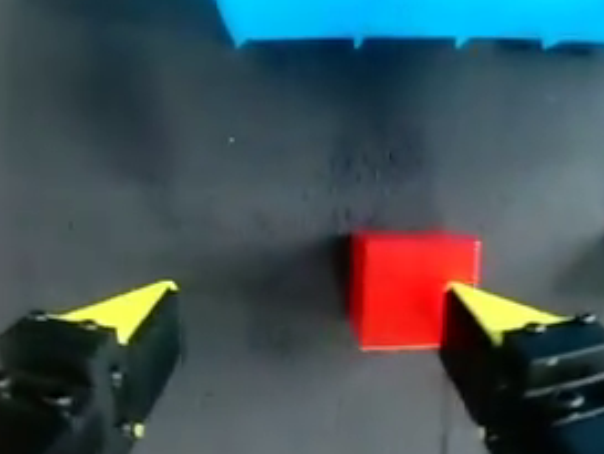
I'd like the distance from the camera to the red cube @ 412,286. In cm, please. 11.7 cm
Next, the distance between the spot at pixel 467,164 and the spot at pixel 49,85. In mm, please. 144 mm
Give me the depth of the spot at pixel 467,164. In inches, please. 5.6 in
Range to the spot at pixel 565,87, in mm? 140 mm
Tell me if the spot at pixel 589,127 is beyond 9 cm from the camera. Yes
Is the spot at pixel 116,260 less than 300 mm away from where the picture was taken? Yes
